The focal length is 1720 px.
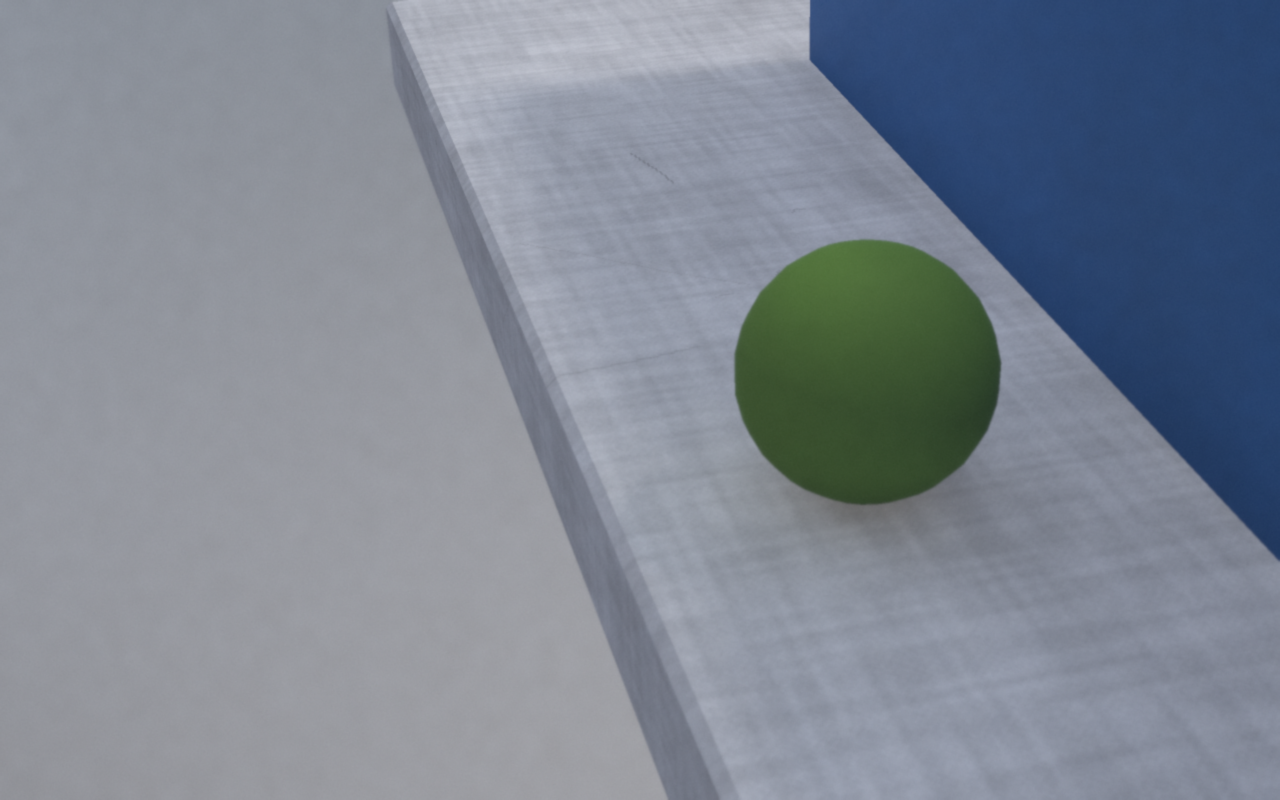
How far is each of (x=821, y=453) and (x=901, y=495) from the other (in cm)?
1.7

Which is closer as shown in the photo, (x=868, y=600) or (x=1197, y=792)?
(x=1197, y=792)

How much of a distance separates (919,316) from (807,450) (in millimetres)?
27

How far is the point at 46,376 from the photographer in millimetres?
2367

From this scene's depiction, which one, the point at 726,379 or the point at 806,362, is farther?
the point at 726,379

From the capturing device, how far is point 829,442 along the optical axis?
26.3 centimetres

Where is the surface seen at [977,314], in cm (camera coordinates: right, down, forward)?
(5.2, -1.3, 26.8)

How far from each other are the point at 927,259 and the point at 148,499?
1.921 metres

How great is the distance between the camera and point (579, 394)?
321mm

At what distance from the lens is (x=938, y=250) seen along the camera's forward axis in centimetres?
37.1

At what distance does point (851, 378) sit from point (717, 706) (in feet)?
0.176

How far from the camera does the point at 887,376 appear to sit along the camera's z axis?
0.258m

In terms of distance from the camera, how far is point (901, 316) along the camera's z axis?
0.260 meters

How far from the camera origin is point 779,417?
0.266m

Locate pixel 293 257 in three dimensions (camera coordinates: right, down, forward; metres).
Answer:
(-0.540, -0.222, 2.686)

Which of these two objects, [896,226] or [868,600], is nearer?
[868,600]

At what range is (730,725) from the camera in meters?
0.237
